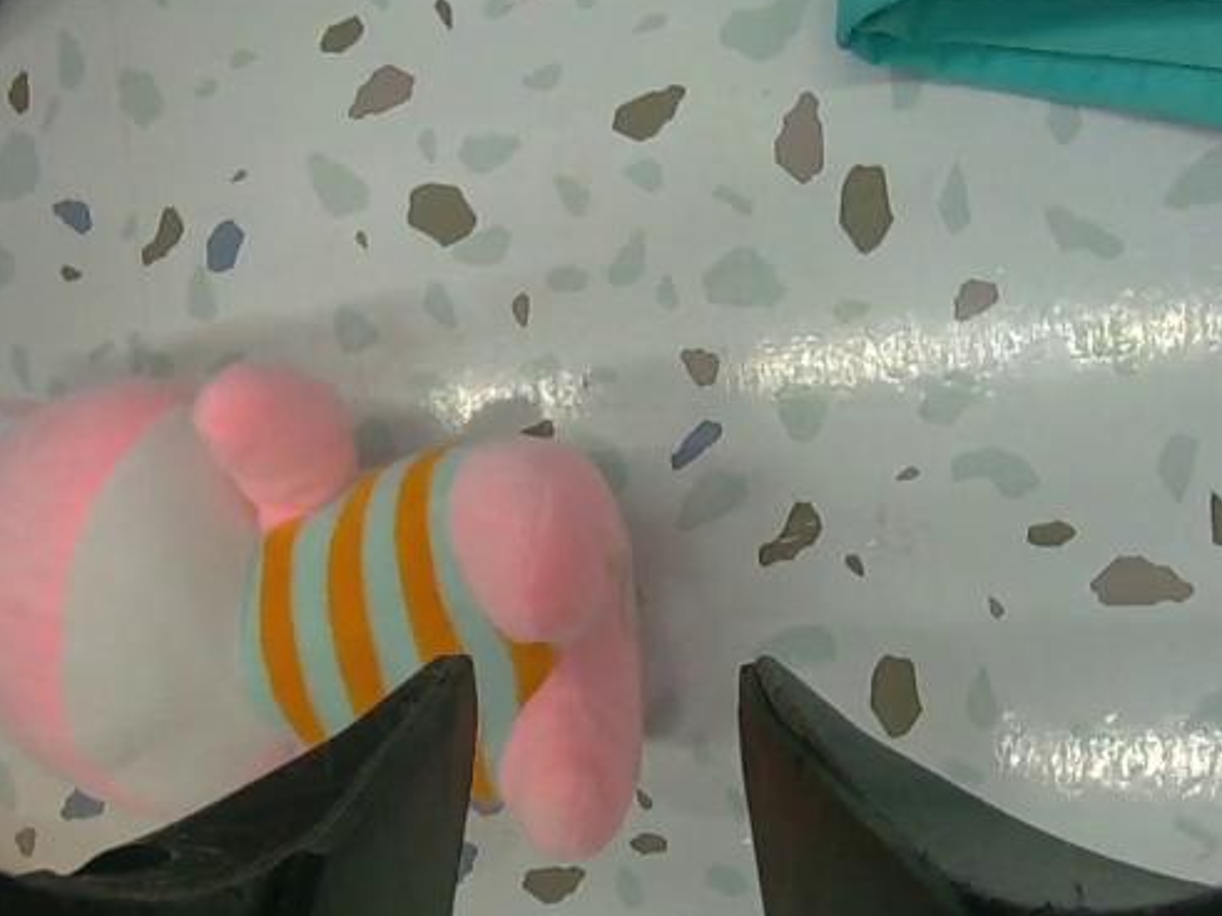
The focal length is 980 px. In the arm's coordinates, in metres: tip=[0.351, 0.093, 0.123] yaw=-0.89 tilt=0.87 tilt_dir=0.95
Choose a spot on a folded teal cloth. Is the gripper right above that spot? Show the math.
Folded teal cloth: at (1116, 16)
Where the gripper would land: (735, 609)
Error right in the image ≈ 0.084 m
Error up in the image ≈ 0.129 m
Image right, in the arm's axes = (cos(yaw), sin(yaw)) = (cos(-0.89), sin(-0.89)) = (0.629, -0.777)
Image up, in the arm's axes = (-sin(yaw), cos(yaw)) = (0.777, 0.629)
Move = error right · image right + error up · image up = 0.084 · (0.629, -0.777) + 0.129 · (0.777, 0.629) = (0.153, 0.016) m
Target = tip + move = (0.351, 0.093) + (0.153, 0.016) = (0.504, 0.109) m
Distance to move = √(0.153² + 0.016²) = 0.154 m
Lined up (within 0.02 m)? 0.154 ≥ 0.02, so no
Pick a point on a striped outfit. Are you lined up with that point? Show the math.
Striped outfit: at (272, 598)
Where the gripper would land: (735, 609)
Error right in the image ≈ -0.089 m
Error up in the image ≈ 0.006 m
Image right, in the arm's axes = (cos(yaw), sin(yaw)) = (cos(-0.89), sin(-0.89)) = (0.629, -0.777)
Image up, in the arm's axes = (-sin(yaw), cos(yaw)) = (0.777, 0.629)
Move = error right · image right + error up · image up = -0.089 · (0.629, -0.777) + 0.006 · (0.777, 0.629) = (-0.051, 0.073) m
Target = tip + move = (0.351, 0.093) + (-0.051, 0.073) = (0.300, 0.166) m
Distance to move = √((-0.051)² + 0.073²) = 0.089 m
Lined up (within 0.02 m)? 0.089 ≥ 0.02, so no
